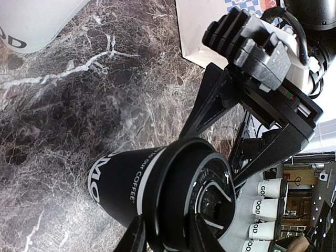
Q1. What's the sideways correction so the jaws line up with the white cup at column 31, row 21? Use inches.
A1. 3.4 in to the left

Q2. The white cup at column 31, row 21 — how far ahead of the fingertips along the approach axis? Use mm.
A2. 36 mm

